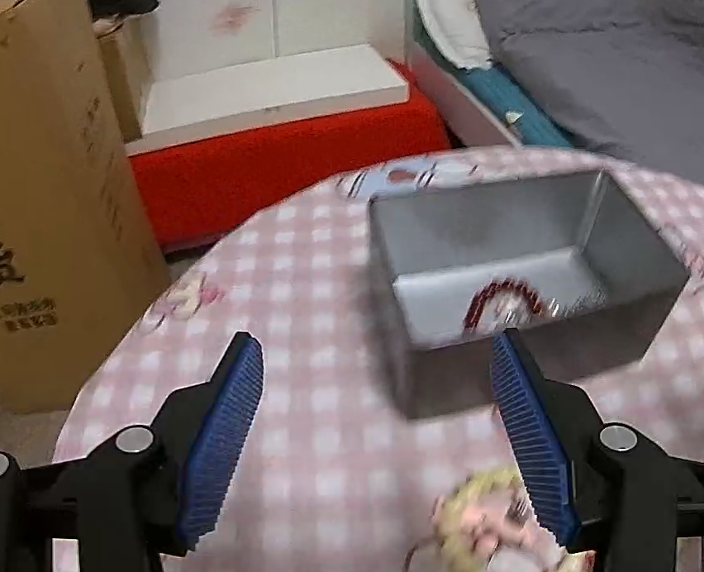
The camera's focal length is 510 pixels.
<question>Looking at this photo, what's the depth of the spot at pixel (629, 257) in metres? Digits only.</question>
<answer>0.253</answer>
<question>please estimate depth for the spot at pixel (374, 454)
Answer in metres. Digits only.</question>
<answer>0.229</answer>
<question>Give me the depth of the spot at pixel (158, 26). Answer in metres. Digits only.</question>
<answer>1.131</answer>
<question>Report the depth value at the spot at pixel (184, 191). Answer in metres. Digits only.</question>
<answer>1.102</answer>
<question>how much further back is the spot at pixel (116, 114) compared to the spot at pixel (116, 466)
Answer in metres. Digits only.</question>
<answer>0.893</answer>
